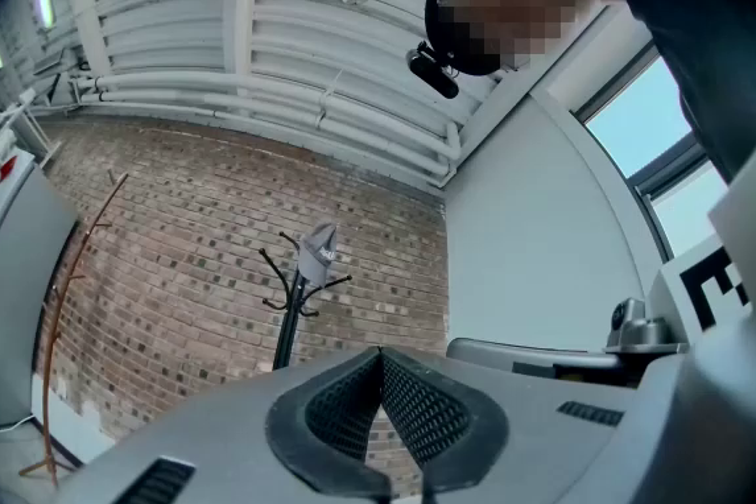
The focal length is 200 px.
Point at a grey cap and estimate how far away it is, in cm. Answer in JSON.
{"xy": [318, 244], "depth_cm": 64.0}
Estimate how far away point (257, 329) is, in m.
0.849
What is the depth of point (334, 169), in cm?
143.4
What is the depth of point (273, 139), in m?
1.346
